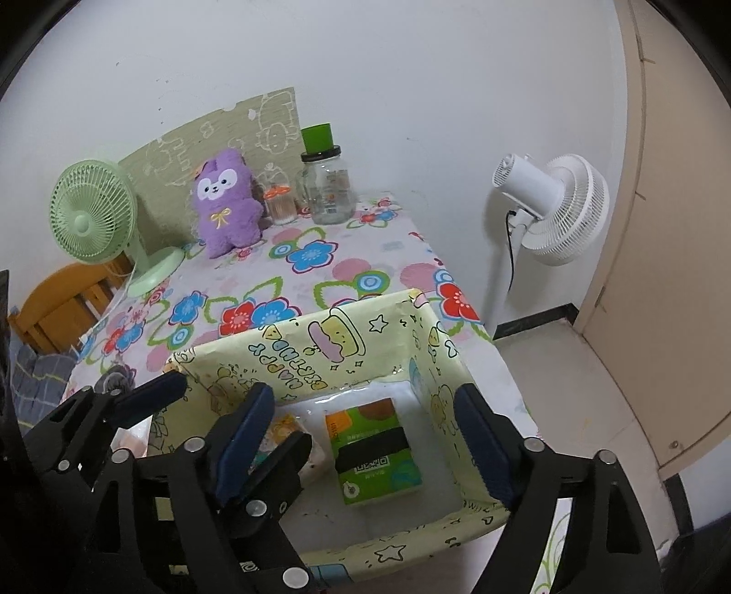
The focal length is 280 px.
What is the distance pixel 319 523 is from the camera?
160mm

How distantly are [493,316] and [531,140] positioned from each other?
64.8 cm

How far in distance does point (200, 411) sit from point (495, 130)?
0.777 meters

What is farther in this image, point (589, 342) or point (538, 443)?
point (589, 342)

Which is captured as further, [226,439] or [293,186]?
[293,186]

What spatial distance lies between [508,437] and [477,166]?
708 mm

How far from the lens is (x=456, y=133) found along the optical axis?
53.8 cm

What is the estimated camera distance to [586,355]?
971 millimetres

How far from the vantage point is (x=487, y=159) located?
1.927ft

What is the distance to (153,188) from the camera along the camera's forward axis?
1.580 feet

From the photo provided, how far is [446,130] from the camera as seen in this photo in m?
0.531

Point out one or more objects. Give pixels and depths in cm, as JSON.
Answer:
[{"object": "yellow cartoon-print box", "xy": [411, 329], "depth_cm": 19.8}]

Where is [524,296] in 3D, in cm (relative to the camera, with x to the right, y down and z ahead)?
(63.1, -6.4, 97.6)

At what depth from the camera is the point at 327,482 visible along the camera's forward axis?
0.599 feet

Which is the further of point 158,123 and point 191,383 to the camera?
point 158,123

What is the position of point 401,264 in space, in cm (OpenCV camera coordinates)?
(5.3, -6.6, 37.9)

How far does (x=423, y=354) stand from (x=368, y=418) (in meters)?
0.060

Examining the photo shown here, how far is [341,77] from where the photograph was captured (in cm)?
42.4
